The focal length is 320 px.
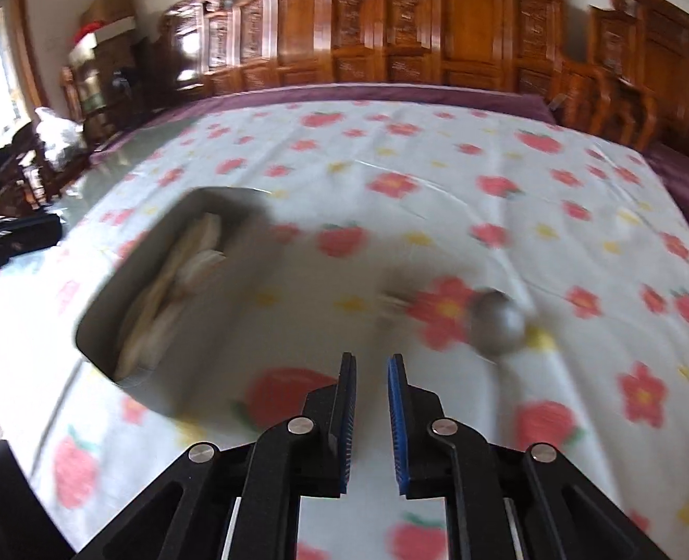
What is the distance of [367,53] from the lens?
1.026m

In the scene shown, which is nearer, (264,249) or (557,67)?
(264,249)

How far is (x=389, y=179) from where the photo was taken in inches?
14.30

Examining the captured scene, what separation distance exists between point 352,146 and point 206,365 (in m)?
0.351

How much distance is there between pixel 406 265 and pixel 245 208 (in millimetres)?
166

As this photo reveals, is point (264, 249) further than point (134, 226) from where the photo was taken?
No

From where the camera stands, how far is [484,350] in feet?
0.670

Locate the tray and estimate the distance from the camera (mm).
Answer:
[181,351], 196 mm

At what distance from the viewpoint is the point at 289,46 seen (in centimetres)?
110.8

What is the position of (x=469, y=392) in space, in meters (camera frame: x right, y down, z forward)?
(0.081, 0.073, 0.189)

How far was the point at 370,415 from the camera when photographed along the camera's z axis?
0.622ft

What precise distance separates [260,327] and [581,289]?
10.83 inches

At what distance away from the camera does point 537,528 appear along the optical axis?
4.1cm

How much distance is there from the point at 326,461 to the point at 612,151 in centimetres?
64.5

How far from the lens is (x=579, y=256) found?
0.818 feet

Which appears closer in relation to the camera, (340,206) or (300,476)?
(300,476)

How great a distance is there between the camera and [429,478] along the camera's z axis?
63 millimetres

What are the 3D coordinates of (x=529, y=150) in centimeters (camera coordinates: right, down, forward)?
(26.9, -19.4, 39.1)
